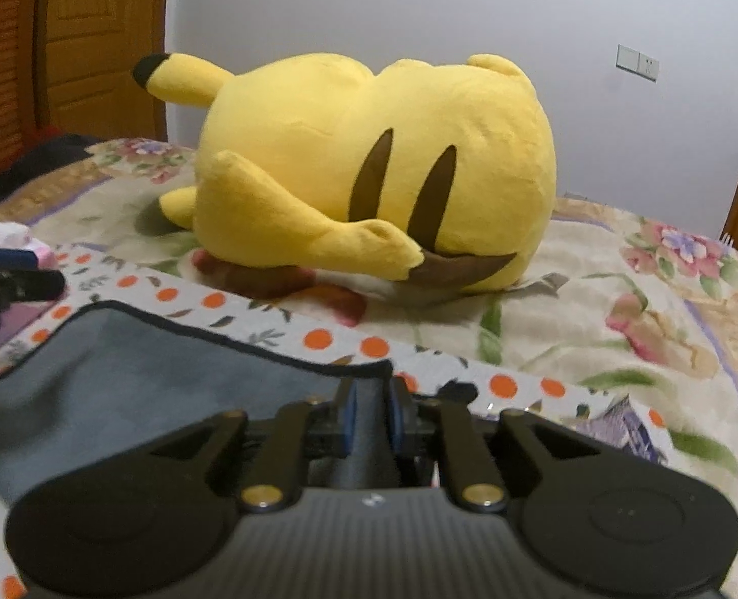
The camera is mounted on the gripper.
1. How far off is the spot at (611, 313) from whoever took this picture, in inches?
14 inches
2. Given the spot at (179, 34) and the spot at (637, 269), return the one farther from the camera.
the spot at (179, 34)
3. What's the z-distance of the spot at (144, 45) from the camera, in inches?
47 inches
